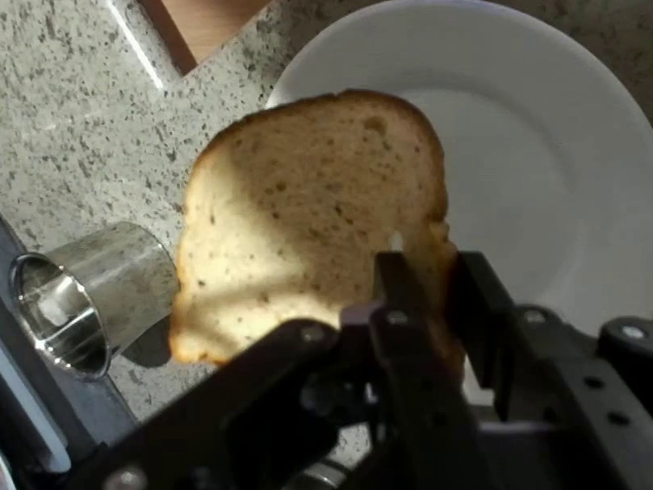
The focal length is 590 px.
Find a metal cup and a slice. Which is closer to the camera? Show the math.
Metal cup: pixel (99, 291), depth ≈ 39.5 cm
Slice: pixel (300, 218), depth ≈ 17.2 cm
Depths: 17.2 < 39.5
Closer: slice
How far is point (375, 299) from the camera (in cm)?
16.2
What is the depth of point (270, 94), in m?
0.353
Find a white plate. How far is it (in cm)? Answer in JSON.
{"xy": [558, 170], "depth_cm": 27.4}
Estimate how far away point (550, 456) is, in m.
0.090
